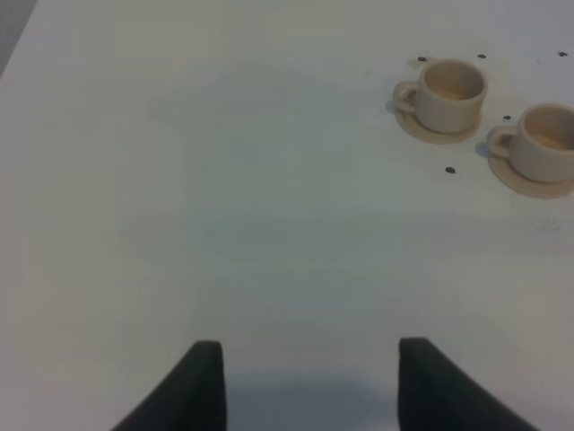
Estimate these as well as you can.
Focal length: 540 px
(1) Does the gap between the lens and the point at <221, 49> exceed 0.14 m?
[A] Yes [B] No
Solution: [A] Yes
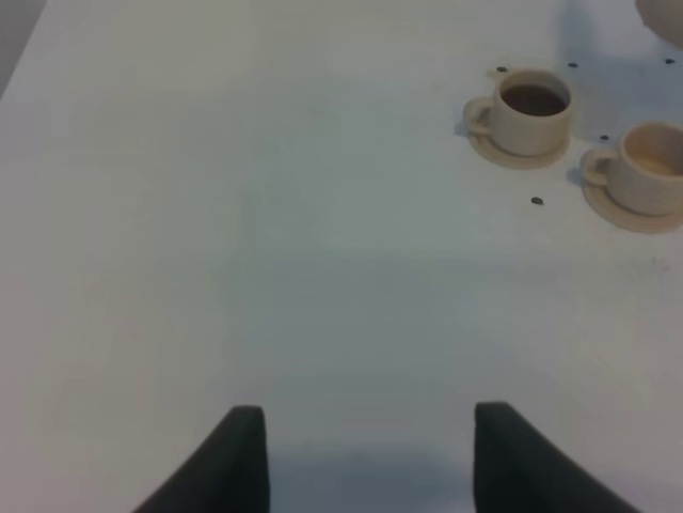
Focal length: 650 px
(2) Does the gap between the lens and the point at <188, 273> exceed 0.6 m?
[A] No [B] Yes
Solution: [A] No
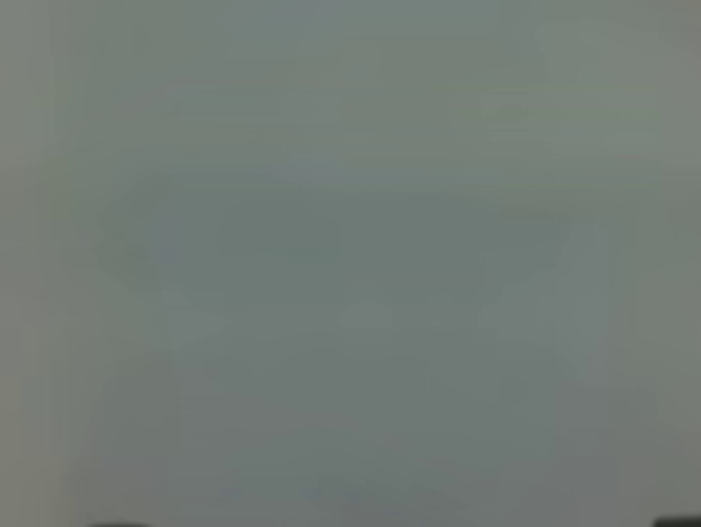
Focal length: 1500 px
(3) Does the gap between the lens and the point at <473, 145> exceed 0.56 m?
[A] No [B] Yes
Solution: [A] No
